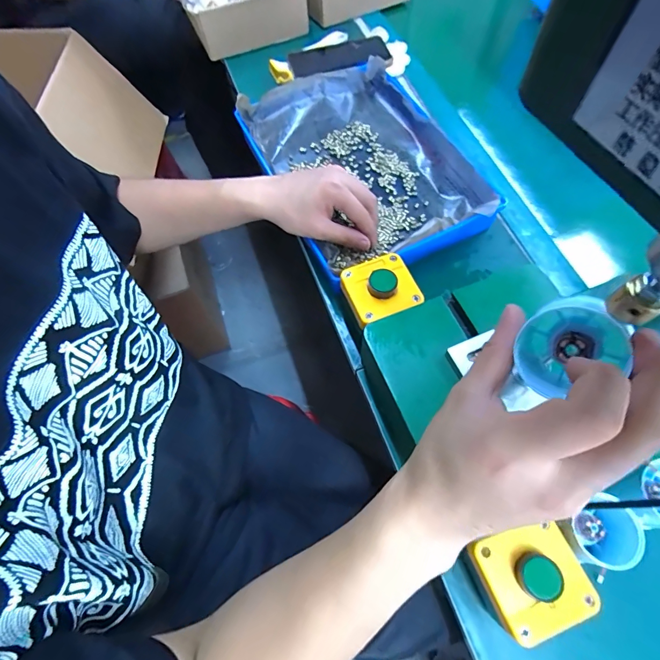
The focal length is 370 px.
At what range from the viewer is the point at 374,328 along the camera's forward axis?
350 millimetres

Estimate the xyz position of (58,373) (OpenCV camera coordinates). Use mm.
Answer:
(-209, 33, 281)

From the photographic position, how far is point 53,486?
0.27 meters

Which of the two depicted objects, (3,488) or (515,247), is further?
(515,247)

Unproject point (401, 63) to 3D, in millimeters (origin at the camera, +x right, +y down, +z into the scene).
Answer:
(118, -443, 608)

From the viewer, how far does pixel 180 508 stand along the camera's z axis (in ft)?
1.23

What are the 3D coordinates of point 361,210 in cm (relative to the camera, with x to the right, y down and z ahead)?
(3.5, -13.1, 40.3)

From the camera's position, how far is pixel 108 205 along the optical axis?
405 millimetres

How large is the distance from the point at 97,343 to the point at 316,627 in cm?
26.7

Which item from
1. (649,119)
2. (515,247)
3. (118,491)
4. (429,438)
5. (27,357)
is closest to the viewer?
(649,119)

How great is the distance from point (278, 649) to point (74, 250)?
0.33 m

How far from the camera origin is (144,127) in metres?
0.71

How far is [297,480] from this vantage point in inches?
18.73

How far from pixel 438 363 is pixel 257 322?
37.53 inches

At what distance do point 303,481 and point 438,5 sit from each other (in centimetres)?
111.1

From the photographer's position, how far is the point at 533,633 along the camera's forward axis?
25.2 centimetres

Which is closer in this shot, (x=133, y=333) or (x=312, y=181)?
(x=133, y=333)

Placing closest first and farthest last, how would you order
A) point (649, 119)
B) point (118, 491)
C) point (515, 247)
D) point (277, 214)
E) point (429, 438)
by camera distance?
1. point (649, 119)
2. point (429, 438)
3. point (118, 491)
4. point (277, 214)
5. point (515, 247)

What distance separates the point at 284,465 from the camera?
19.42 inches

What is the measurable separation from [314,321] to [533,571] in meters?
0.95

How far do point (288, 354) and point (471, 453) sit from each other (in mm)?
1026

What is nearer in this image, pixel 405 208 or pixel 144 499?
pixel 144 499

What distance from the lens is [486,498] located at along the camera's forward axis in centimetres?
18.1
